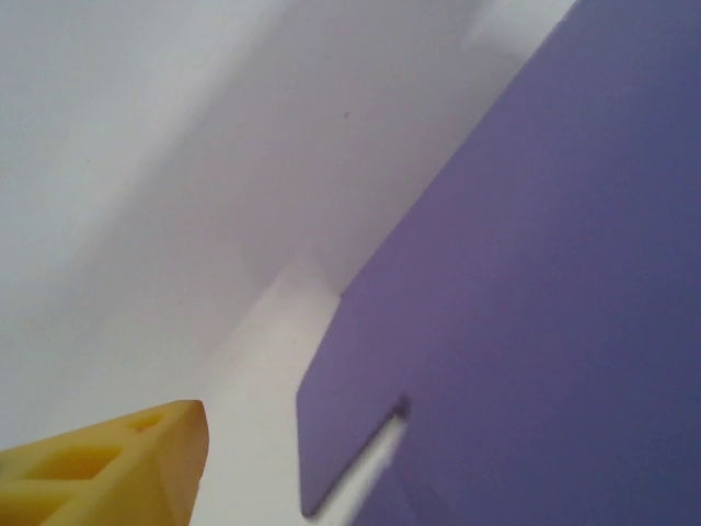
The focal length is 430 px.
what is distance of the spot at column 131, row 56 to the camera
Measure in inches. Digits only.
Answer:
8.4
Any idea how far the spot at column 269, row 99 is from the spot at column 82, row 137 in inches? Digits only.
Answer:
3.8
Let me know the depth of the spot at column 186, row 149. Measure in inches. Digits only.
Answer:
8.3
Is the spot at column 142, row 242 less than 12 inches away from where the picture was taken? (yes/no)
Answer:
yes
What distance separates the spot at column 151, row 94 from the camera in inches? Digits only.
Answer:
8.3
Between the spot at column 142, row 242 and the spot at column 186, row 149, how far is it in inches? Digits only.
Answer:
2.0
